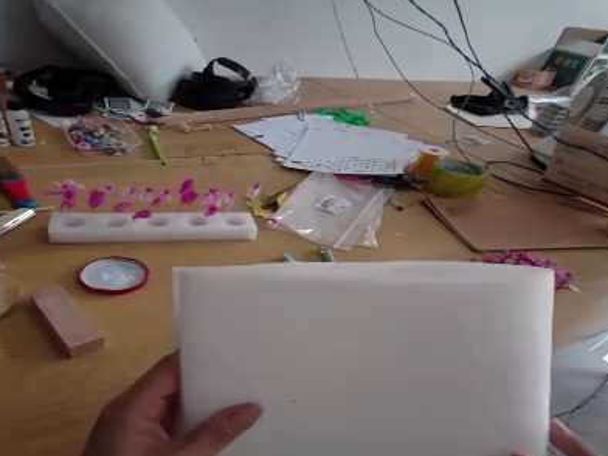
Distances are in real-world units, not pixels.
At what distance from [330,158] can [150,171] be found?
340mm

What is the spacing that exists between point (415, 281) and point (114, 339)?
307 millimetres

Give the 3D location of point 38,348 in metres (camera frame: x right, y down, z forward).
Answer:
(-0.241, 0.145, 0.416)

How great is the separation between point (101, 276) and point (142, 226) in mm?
115

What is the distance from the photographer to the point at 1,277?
1.552ft

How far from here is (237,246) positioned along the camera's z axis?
62.6cm

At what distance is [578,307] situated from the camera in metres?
0.65

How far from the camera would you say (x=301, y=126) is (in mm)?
1117

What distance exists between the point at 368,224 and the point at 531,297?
455mm

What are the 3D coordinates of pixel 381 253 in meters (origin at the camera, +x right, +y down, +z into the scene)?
(0.105, 0.047, 0.667)

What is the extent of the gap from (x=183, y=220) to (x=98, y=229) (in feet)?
0.35

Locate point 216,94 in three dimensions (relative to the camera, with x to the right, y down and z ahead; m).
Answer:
(-0.205, -0.408, 1.148)

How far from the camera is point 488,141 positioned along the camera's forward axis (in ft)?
4.03

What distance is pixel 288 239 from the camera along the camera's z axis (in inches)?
25.75

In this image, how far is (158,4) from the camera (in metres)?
1.08

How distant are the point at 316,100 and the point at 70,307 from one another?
3.481 feet

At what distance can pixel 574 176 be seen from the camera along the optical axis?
96.6 centimetres

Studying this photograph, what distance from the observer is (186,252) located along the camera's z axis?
59.6 centimetres
